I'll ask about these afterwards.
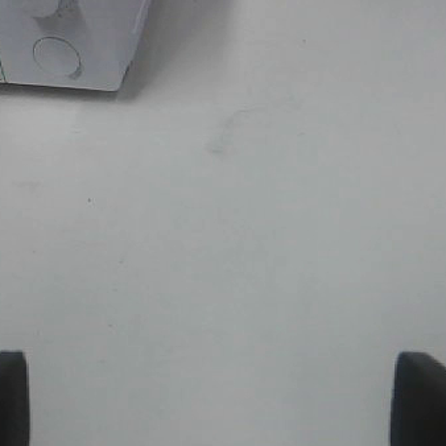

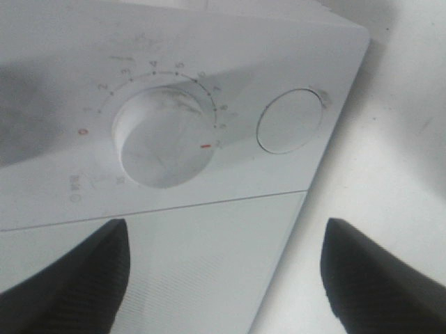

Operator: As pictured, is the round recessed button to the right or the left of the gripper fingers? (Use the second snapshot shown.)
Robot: right
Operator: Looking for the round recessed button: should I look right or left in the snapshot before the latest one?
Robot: left
